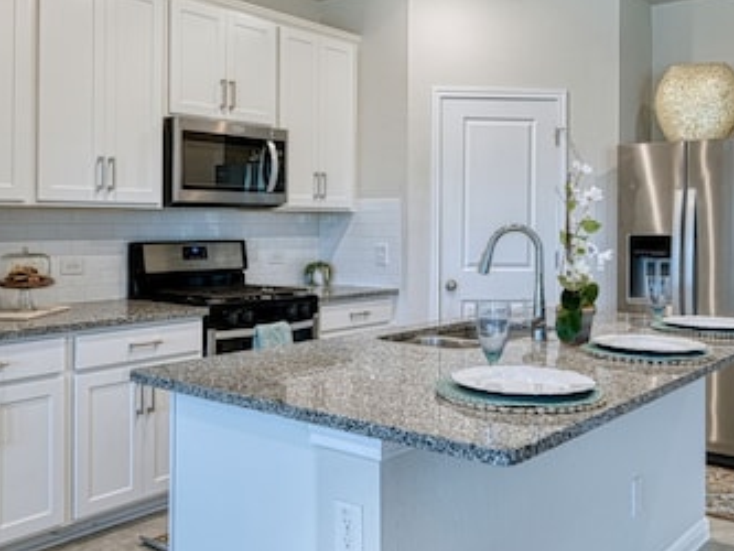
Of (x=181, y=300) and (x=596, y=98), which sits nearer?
(x=181, y=300)

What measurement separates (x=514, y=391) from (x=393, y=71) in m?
3.34

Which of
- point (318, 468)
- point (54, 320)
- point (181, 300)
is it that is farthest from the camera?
point (181, 300)

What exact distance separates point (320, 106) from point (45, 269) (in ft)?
5.95

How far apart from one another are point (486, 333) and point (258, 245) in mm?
2815

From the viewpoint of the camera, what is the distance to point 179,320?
3481 millimetres

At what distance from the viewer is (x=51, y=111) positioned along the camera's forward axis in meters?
3.29

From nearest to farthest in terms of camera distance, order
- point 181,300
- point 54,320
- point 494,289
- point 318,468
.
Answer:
point 318,468 → point 54,320 → point 181,300 → point 494,289

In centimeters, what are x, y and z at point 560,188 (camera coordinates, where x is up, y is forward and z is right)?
(51, 474, 111)

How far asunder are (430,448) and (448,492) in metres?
0.47

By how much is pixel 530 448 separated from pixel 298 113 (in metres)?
3.35

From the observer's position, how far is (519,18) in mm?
4711

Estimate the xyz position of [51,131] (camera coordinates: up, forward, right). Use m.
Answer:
(0.59, 3.30, -1.29)

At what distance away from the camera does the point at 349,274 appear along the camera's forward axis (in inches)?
195

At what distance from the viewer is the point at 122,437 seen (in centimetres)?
334

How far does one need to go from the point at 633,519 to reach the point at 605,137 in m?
2.61

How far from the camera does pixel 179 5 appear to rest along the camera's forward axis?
3756 mm

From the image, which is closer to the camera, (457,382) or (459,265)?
(457,382)

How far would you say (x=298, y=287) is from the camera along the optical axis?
476cm

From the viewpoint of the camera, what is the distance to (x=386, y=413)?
1.61 m

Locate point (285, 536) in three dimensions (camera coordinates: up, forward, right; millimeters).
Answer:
(-582, 1897, -184)

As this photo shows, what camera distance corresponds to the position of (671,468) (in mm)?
3019
